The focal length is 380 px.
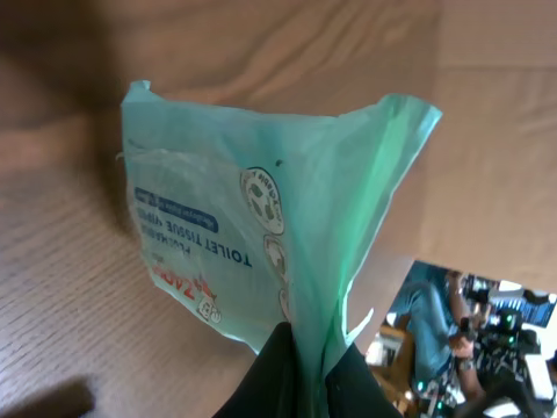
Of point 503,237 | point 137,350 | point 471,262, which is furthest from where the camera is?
point 471,262

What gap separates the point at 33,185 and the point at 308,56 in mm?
201

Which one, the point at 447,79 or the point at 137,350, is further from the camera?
the point at 447,79

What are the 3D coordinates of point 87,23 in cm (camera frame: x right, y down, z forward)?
(-7.0, -6.8, 14.1)

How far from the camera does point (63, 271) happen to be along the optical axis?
0.153 metres

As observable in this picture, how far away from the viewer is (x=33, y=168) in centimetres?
13.6

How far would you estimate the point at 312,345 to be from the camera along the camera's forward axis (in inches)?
3.03

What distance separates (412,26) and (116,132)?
0.438 metres

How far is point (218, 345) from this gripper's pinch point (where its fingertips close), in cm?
17.4

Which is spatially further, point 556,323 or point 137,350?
point 556,323

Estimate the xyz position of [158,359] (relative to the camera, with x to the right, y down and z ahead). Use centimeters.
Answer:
(-6.5, 8.2, 20.8)

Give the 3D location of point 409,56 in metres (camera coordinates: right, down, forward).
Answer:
(0.170, -0.199, 0.480)

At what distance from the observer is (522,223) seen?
25.45 inches

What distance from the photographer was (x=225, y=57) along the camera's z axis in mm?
204

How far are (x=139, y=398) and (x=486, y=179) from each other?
2.135ft

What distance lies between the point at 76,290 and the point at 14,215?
1.61 inches

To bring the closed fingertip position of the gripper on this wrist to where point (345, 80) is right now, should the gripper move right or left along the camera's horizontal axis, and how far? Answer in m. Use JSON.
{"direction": "right", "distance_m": 0.055}

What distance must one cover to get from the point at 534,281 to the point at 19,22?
82.5cm

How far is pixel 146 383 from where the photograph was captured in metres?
0.205

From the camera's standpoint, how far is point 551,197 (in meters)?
0.600

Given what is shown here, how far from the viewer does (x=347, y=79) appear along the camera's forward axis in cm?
33.7

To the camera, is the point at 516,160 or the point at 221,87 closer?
the point at 221,87

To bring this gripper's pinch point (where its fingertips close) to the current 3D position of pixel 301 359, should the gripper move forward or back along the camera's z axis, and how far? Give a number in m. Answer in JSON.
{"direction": "back", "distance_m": 0.018}

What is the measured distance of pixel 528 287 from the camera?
0.699 m

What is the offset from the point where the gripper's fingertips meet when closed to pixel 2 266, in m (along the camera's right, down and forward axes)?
(-0.100, -0.014, 0.040)

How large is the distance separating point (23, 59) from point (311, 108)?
0.660ft

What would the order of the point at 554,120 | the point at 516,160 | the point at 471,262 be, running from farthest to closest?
the point at 471,262, the point at 516,160, the point at 554,120
